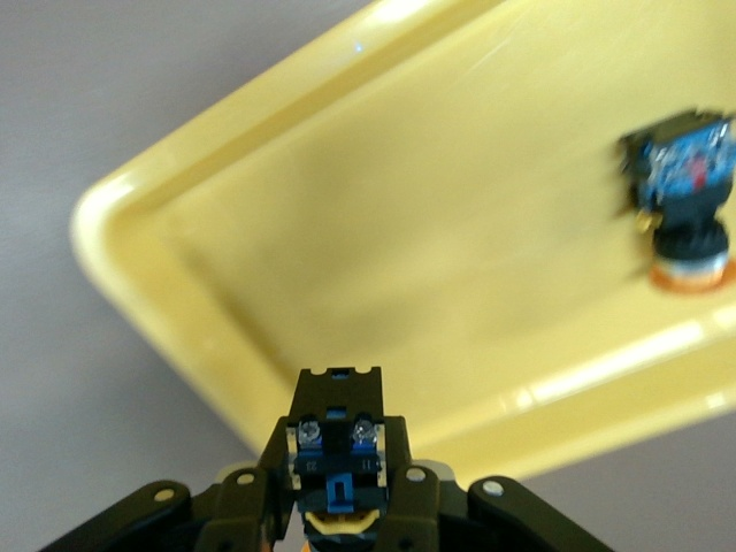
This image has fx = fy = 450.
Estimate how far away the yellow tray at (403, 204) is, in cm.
22.1
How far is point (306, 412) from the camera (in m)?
0.13
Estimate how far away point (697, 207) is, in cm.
19.3
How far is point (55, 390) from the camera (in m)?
0.28
